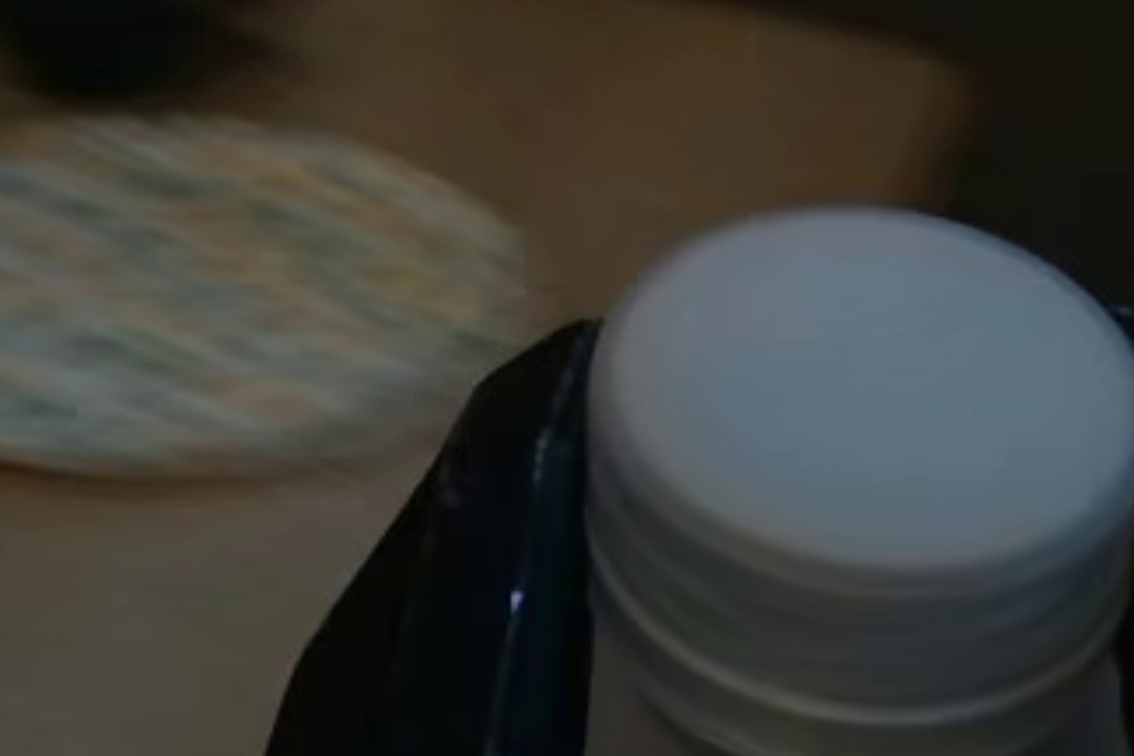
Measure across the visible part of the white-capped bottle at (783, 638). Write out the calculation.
True span ≈ 2.9 cm
Edge pixels: (603, 628), (1106, 658)
Apparent span = √((1106 - 603)² + (658 - 628)²) = 504 px
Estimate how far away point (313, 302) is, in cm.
37.6
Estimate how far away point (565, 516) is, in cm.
8.1
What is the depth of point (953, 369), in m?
0.085
